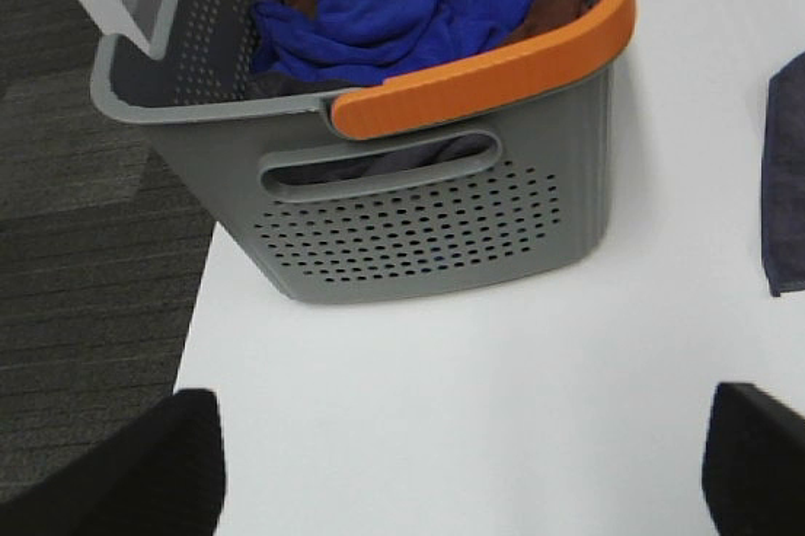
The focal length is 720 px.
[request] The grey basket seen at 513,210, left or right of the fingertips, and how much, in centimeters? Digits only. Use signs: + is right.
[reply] +3.2
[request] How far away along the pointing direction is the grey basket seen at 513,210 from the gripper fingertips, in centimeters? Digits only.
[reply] 28.0
